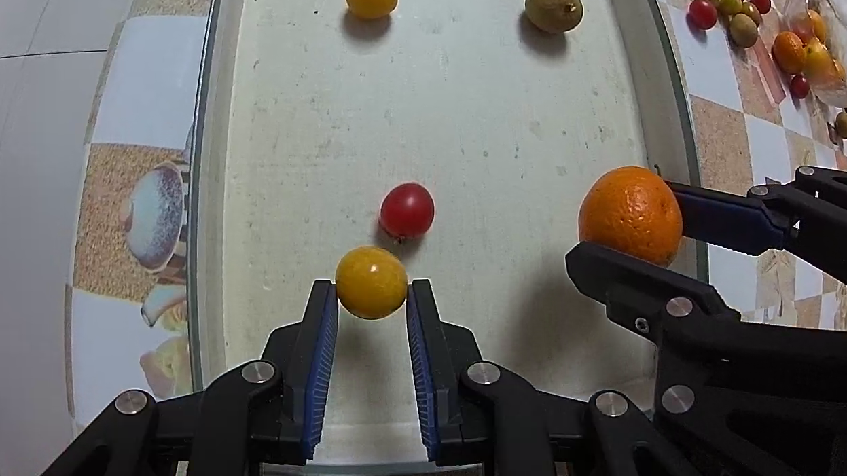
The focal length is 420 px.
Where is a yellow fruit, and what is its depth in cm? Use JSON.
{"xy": [369, 277], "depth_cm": 11.6}
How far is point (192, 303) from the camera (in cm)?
12.7
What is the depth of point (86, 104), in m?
0.75
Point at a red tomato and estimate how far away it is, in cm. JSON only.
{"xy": [407, 209], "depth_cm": 15.2}
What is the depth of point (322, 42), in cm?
18.0
